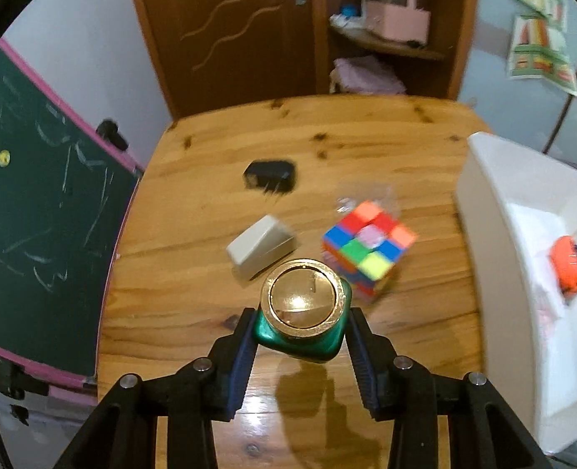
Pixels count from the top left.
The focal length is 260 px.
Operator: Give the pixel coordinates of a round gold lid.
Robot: [300, 297]
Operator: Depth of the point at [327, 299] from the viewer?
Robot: About 10 cm
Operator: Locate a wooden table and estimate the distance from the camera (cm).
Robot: [184, 296], 24 cm
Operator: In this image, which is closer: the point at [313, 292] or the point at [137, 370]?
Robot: The point at [313, 292]
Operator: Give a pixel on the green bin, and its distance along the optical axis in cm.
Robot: Green bin not visible
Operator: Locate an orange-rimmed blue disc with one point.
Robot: No orange-rimmed blue disc visible
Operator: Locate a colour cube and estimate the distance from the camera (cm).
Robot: [367, 245], 19 cm
